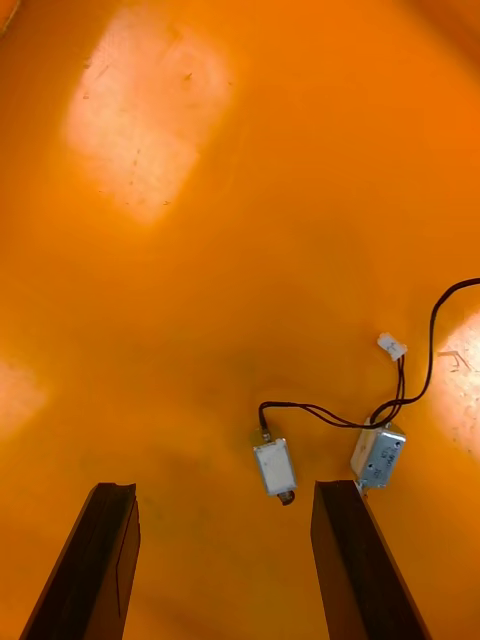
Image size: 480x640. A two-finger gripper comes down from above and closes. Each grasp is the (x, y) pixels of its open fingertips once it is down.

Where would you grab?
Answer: [[226, 467], [318, 437]]

